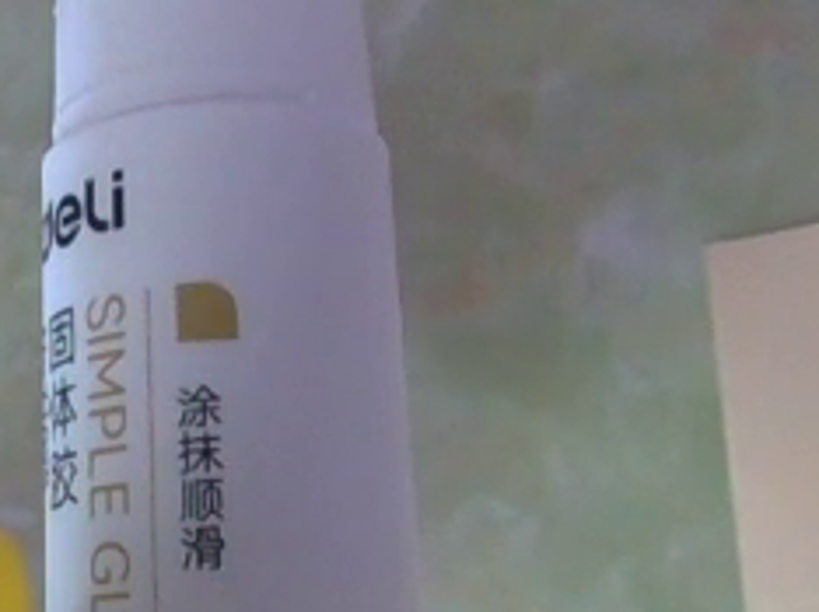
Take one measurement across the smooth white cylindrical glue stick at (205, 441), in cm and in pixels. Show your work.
True size ≈ 2.4 cm
Edge pixels: (46, 449), (407, 433)
Size in pixels = sqrt((407 - 46)^2 + (449 - 433)^2) = 361 px
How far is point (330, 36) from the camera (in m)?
0.095
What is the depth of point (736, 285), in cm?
30.5
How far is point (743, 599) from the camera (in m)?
0.282
